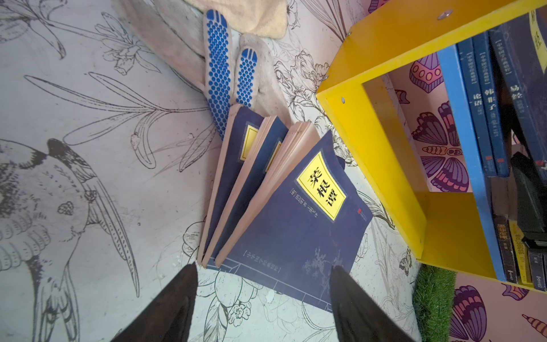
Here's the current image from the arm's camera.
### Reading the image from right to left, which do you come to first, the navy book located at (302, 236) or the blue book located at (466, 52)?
the blue book

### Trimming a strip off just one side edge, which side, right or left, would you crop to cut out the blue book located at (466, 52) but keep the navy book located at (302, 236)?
right

